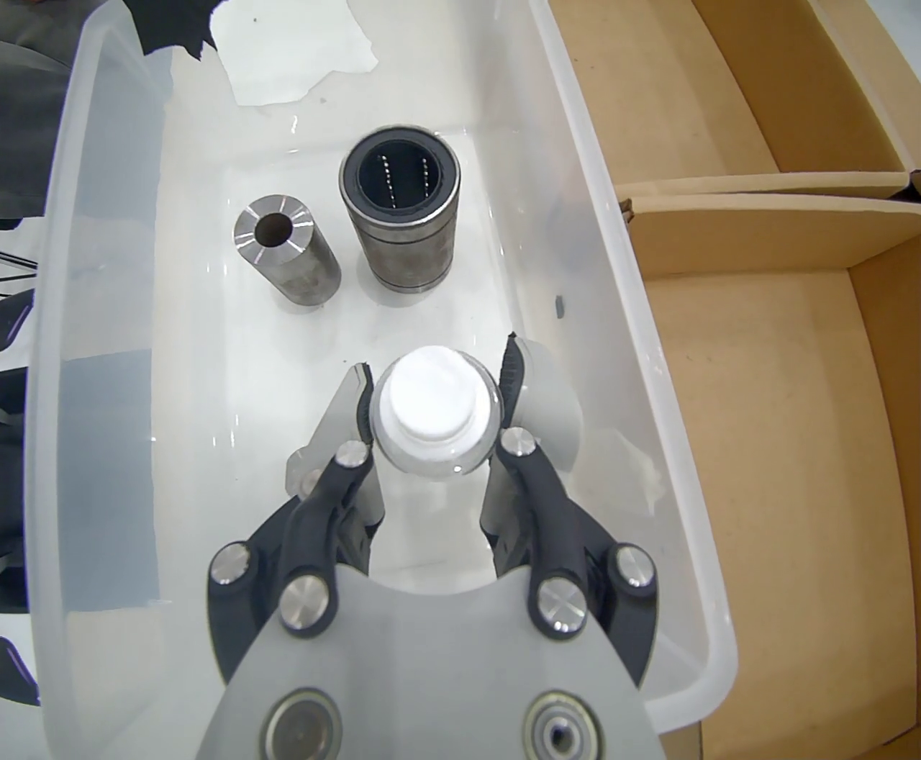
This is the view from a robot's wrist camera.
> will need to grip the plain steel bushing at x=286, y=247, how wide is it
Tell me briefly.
Around 34 millimetres, I'd say.
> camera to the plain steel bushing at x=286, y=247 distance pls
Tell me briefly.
That's 157 millimetres.
